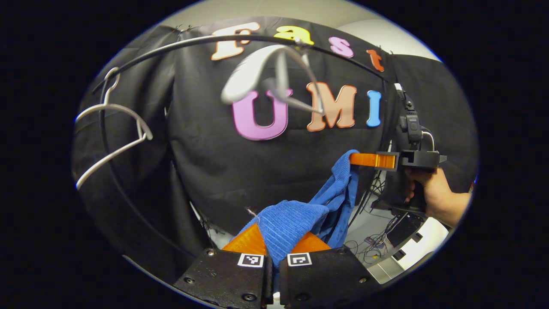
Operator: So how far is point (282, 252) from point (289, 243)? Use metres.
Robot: I get 0.011 m.
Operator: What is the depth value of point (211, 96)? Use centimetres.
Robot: About 53.6 cm from the camera.
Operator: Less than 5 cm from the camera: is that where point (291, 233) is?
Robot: No.
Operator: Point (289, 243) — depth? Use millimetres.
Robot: Looks like 82 mm.
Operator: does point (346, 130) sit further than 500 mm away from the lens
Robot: Yes.
